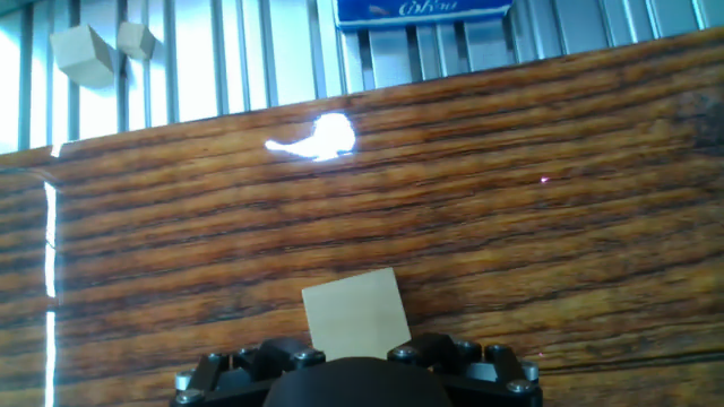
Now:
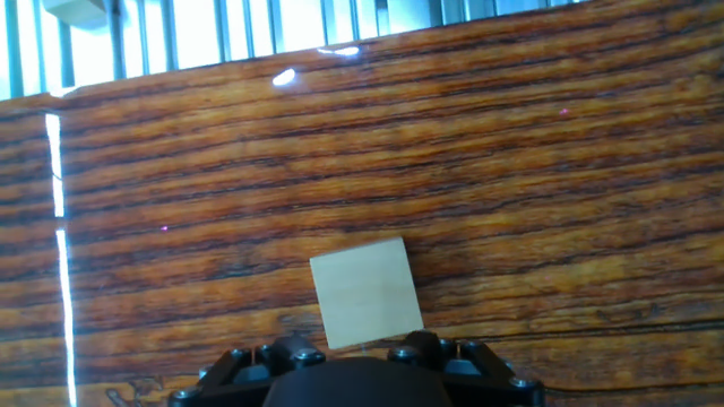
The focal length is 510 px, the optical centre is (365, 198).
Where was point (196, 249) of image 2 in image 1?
[188, 292]
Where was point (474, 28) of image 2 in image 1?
[451, 83]
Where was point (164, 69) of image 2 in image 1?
[165, 123]
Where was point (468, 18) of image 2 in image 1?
[445, 74]
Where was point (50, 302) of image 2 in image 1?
[37, 350]
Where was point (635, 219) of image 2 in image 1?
[615, 254]
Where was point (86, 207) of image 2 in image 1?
[81, 253]
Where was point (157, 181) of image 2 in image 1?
[153, 226]
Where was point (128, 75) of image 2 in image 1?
[131, 128]
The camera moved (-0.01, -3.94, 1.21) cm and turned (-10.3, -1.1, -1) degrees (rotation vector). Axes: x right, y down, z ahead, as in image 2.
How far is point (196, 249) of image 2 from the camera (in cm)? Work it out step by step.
In image 1: (188, 292)
Lens distortion: small
Corrected for the turn = (188, 292) rotated by (10.3, 1.1, 1) degrees = (201, 196)
Parallax in y = 196 − 249 = -53 px
Pixels from centre = 196 − 198 = -2 px
Depth = (focal length × move down − pixels from centre × move ahead) ÷ parallax = (510 × (-3.94) − (-2) × 1.21) ÷ (-53) = (-2009.4 − (-2.42)) ÷ (-53) = -2006.98 ÷ (-53) = 37.9 cm
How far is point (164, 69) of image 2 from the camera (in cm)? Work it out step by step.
In image 1: (165, 123)
Lens distortion: small
Corrected for the turn = (165, 123) rotated by (10.3, 1.1, 1) degrees = (170, 23)
Parallax in y = 23 − 69 = -46 px
Pixels from centre = 23 − 198 = -175 px
Depth = (focal length × move down − pixels from centre × move ahead) ÷ parallax = (510 × (-3.94) − (-175) × 1.21) ÷ (-46) = (-2009.4 − (-211.75)) ÷ (-46) = -1797.65 ÷ (-46) = 39.1 cm
